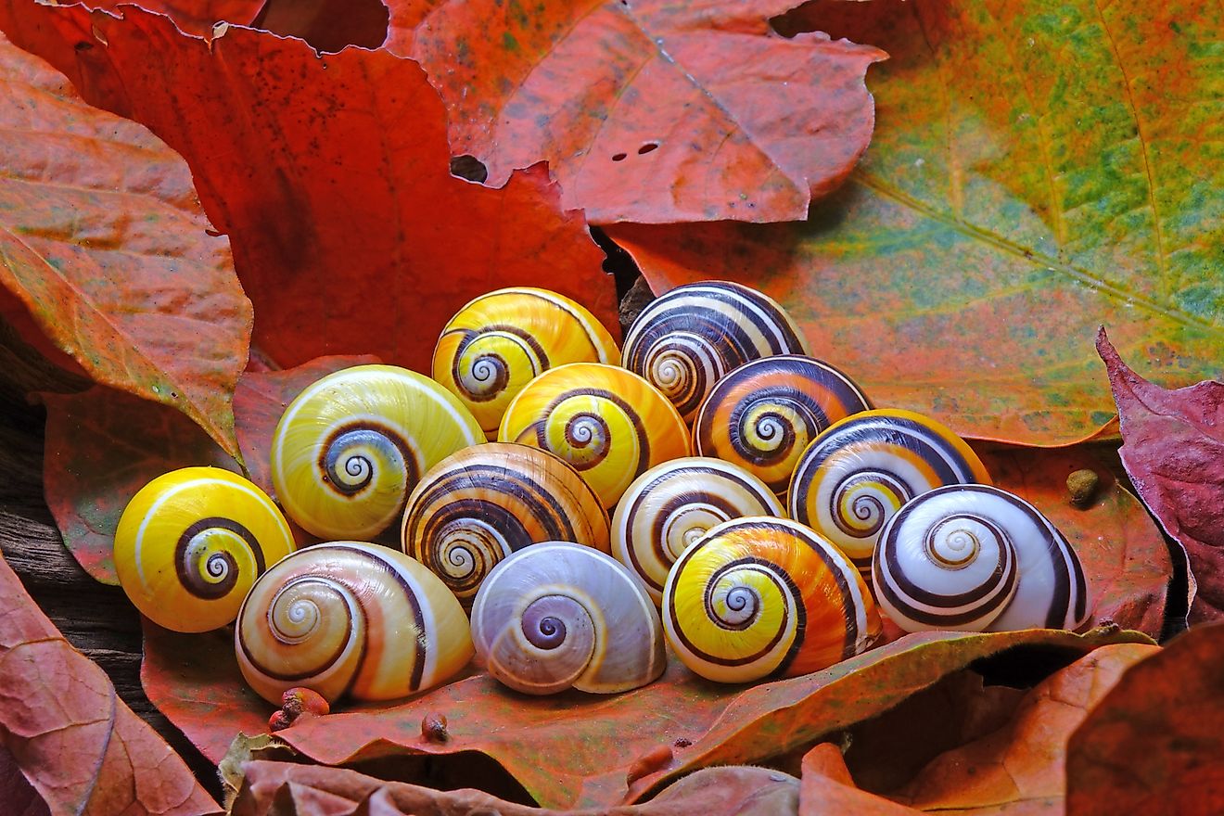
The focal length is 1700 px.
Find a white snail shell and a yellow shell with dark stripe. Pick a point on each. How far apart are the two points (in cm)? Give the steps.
White snail shell: pixel (977, 566), depth: about 18.8 cm
Yellow shell with dark stripe: pixel (765, 604), depth: about 19.0 cm
Gap across the image: about 2.4 cm
Depth gap = 19.0 - 18.8 = 0.2 cm
Straight-line distance = sqrt(gap across the image^2 + depth gap^2) = sqrt(2.4^2 + 0.2^2) = 2.4 cm
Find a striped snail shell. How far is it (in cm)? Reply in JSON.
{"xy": [349, 624], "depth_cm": 19.2}
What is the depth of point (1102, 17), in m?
0.230
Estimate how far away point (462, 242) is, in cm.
23.8
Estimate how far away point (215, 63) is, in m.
0.226
